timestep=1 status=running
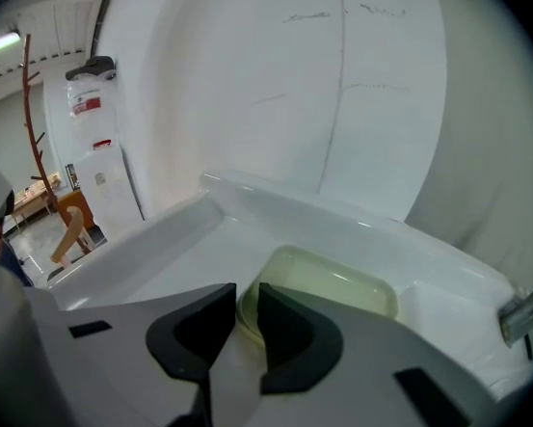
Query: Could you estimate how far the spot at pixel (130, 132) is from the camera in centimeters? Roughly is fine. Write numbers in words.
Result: thirty-eight centimetres
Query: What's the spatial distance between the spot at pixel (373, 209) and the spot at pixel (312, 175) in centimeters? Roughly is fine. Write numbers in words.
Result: seven centimetres
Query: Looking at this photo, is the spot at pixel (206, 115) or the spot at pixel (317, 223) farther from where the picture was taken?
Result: the spot at pixel (206, 115)
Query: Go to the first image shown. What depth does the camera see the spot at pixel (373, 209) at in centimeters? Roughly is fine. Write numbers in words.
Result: thirteen centimetres
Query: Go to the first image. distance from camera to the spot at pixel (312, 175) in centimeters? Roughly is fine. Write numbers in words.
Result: fifteen centimetres
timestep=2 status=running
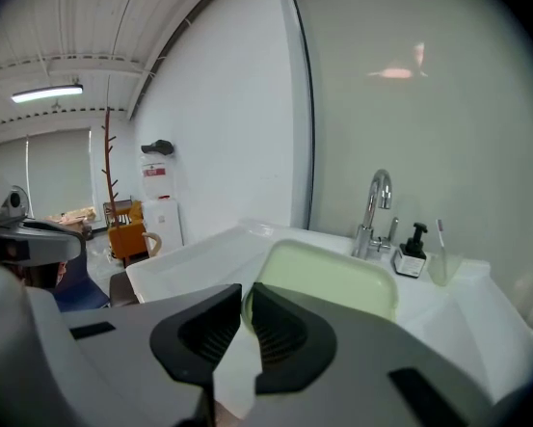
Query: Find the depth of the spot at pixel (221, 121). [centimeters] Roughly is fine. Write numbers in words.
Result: sixty-seven centimetres
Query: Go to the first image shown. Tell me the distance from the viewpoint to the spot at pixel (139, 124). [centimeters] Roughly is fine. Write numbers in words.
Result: thirty-two centimetres
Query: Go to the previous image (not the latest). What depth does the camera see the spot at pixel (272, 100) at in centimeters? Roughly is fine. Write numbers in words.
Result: thirteen centimetres
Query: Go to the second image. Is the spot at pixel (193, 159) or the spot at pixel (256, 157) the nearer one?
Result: the spot at pixel (256, 157)
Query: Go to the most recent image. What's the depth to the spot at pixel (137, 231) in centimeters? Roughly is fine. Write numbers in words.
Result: one hundred nineteen centimetres
